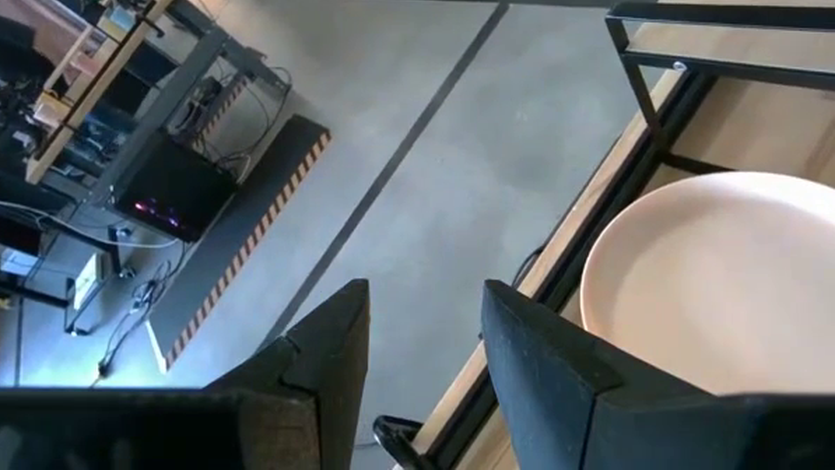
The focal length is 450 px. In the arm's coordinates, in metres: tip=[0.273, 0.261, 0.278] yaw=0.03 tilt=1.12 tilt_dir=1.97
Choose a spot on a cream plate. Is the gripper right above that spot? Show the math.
Cream plate: at (723, 274)
Where the gripper would land: (670, 460)
Error right in the image: about 0.073 m
Error up in the image: about 0.112 m
Image right, in the arm's axes = (cos(yaw), sin(yaw)) = (cos(0.03), sin(0.03)) = (1.000, 0.030)
Image up, in the arm's axes = (-sin(yaw), cos(yaw)) = (-0.030, 1.000)
Move = error right * image right + error up * image up = 0.073 * (1.000, 0.030) + 0.112 * (-0.030, 1.000) = (0.070, 0.114) m
Goal = tip + move = (0.273, 0.261) + (0.070, 0.114) = (0.343, 0.375) m
Length of the move = sqrt(0.070^2 + 0.114^2) = 0.134 m
Lined up (within 0.02 m)? 0.134 >= 0.02, so no
